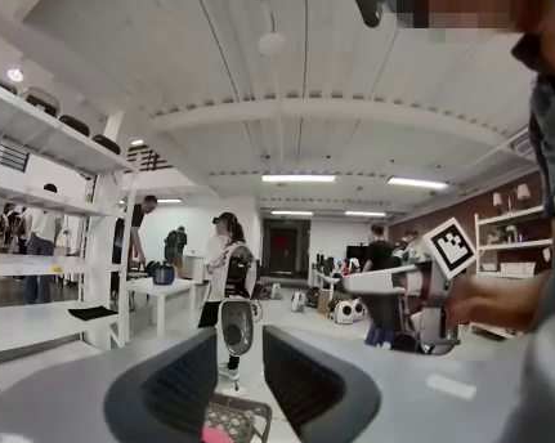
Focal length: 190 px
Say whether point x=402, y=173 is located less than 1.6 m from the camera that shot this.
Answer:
no
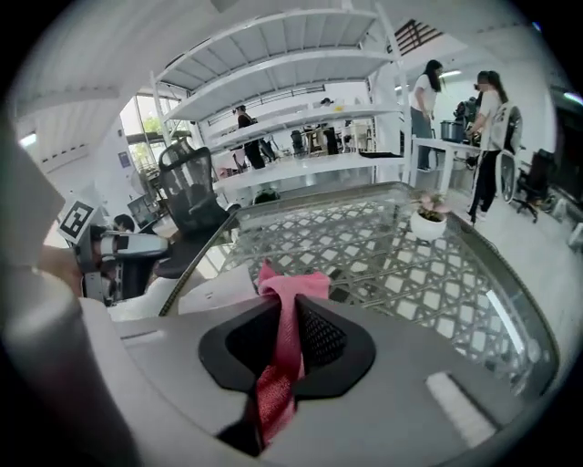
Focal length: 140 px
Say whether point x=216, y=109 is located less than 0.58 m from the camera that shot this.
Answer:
no
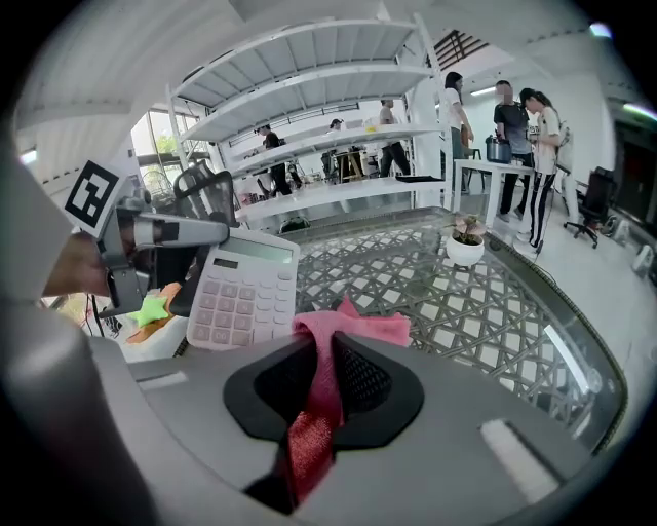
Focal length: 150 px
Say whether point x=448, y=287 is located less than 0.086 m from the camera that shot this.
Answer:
no
